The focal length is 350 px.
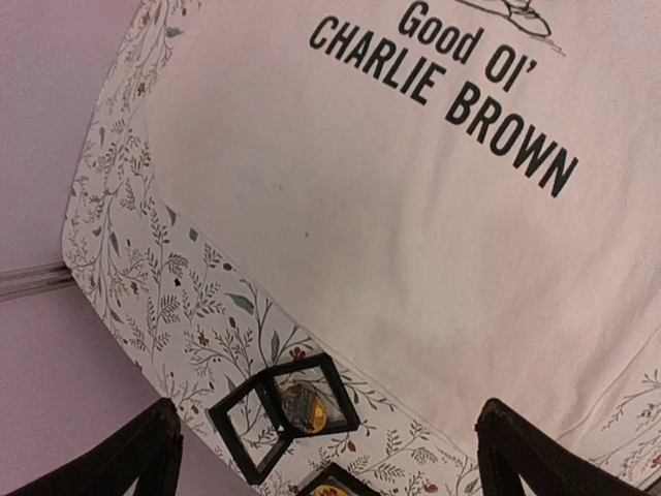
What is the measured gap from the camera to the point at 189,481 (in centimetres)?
32.9

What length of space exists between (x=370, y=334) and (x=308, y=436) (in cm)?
11.3

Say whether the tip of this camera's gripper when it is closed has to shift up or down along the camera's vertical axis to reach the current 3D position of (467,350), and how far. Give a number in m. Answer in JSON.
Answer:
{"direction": "down", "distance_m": 0.021}

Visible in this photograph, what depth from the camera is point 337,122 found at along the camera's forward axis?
0.24 metres

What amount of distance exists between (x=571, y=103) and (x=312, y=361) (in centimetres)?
26.2

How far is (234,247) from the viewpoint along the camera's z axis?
0.29 metres

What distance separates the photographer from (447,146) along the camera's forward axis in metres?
0.21

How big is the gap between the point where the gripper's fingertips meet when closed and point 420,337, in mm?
155

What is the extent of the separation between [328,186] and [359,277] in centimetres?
6.8

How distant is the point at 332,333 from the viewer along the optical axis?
26.0 cm

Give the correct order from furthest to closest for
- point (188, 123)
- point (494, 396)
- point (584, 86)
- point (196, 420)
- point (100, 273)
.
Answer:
point (100, 273) → point (196, 420) → point (188, 123) → point (494, 396) → point (584, 86)

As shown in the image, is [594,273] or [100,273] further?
[100,273]

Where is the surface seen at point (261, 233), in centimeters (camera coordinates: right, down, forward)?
(-5.2, -0.8, 27.6)

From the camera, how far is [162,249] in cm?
32.8

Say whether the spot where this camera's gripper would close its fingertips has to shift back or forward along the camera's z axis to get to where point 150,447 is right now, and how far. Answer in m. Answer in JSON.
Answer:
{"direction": "back", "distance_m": 0.019}

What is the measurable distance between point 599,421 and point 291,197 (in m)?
0.29

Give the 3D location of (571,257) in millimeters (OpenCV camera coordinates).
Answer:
(154, 10, 186)

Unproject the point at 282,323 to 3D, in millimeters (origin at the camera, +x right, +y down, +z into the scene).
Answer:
(-36, 66, 278)

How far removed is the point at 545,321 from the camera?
0.20 m

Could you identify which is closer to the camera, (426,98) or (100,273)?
(426,98)

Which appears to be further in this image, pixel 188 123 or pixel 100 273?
pixel 100 273

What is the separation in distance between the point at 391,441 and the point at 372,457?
0.03 m

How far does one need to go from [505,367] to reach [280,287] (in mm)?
178

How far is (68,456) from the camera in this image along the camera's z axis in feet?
0.88

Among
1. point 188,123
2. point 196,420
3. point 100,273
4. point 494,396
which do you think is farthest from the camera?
point 100,273

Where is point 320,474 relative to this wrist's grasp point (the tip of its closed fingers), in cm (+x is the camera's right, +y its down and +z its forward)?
(-0.7, 15.9, 18.1)

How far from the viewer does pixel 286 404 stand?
10.71 inches
